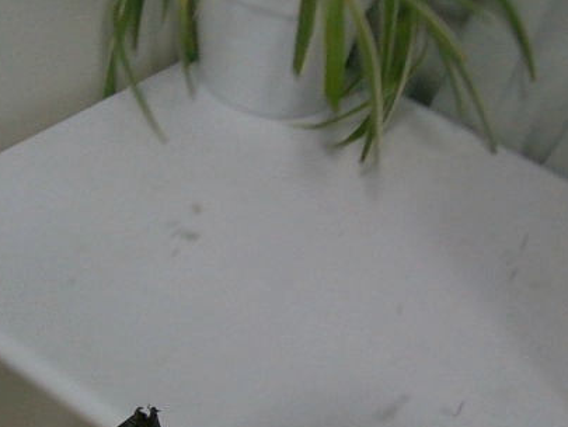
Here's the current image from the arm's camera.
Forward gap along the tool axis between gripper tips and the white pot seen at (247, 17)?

44.2 centimetres

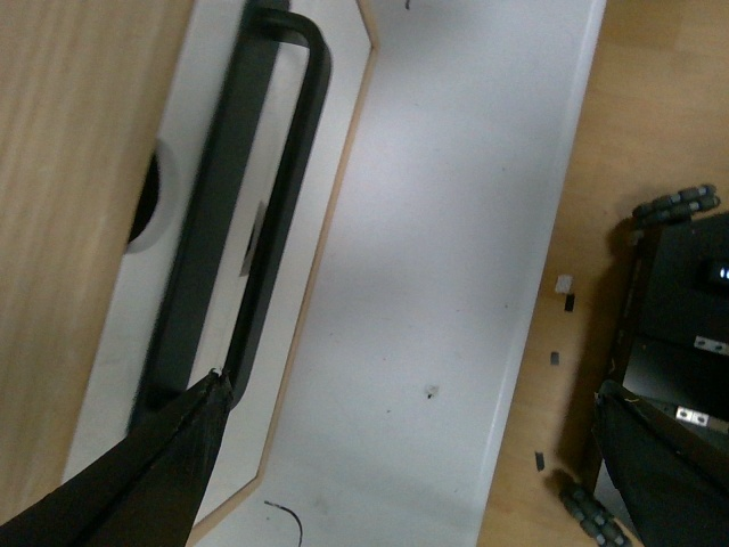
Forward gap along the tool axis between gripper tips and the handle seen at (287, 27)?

12.7 centimetres

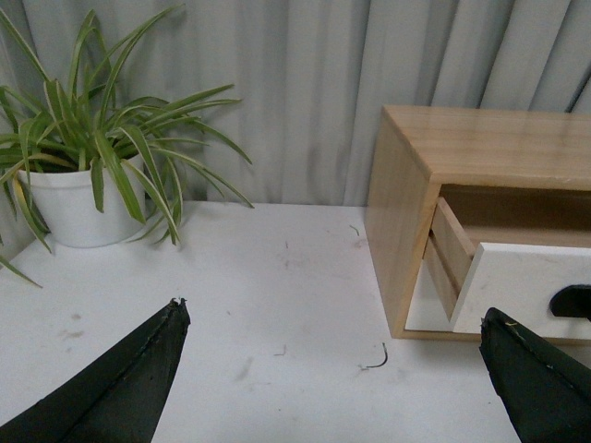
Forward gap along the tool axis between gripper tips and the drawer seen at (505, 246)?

12.6 centimetres

